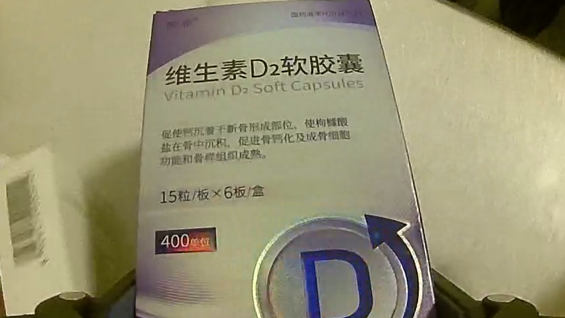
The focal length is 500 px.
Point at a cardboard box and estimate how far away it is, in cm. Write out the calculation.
Pixel: (285, 269)
Opposite edges: (138, 208), (416, 200)
Size in the image = √((416 - 138)² + (208 - 200)²) = 278 px
Real size ≈ 6.4 cm
Depth = focal length · real size / size in the image = 500 · 6.4 / 278 = 11.5 cm
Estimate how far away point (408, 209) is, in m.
0.113
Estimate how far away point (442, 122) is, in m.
0.221
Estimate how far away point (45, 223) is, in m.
0.156
